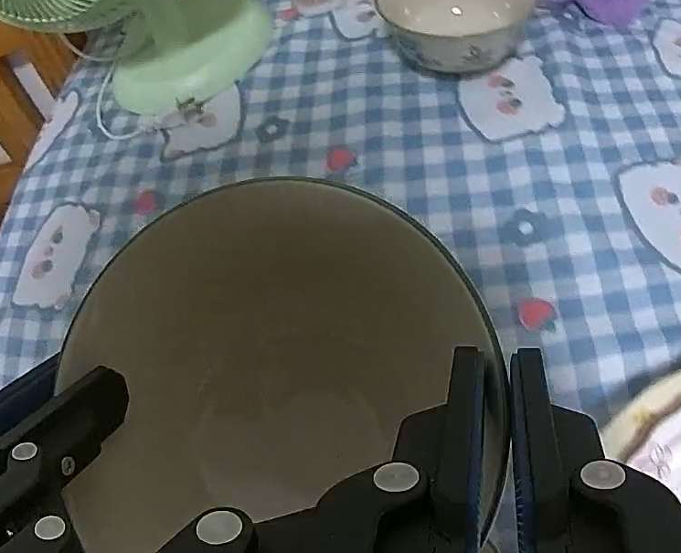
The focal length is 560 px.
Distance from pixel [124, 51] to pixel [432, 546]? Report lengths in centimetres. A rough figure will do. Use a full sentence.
The Euclidean distance from pixel [432, 546] to pixel [124, 51] measures 56 cm.

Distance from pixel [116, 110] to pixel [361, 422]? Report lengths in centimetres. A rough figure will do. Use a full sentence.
The Euclidean distance from pixel [361, 422] to pixel [116, 110] measures 45 cm.

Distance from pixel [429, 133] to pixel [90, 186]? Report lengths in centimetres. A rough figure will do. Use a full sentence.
The Euclidean distance from pixel [90, 186] to pixel [429, 133] measures 29 cm.

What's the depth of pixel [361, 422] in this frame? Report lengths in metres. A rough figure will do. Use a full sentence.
Seen from the camera, pixel [361, 422] lies at a depth of 0.17 m.

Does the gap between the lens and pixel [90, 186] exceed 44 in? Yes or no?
No

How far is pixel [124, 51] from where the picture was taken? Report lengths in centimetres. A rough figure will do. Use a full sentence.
The z-distance from the camera to pixel [124, 51] is 51 cm.

